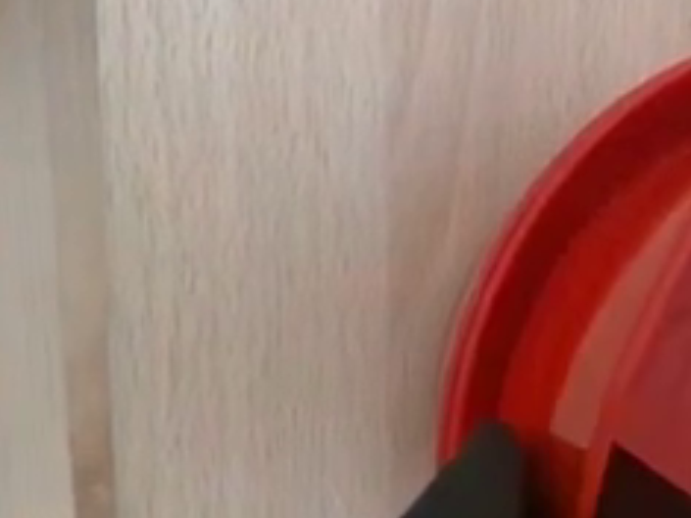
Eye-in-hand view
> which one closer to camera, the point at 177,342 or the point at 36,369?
point at 177,342
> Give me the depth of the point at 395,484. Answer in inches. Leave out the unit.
7.1
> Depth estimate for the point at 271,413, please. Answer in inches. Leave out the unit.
6.9
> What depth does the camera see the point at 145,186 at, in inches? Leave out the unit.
6.7
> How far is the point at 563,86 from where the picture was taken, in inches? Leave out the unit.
7.2
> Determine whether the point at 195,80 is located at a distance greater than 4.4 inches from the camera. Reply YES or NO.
YES
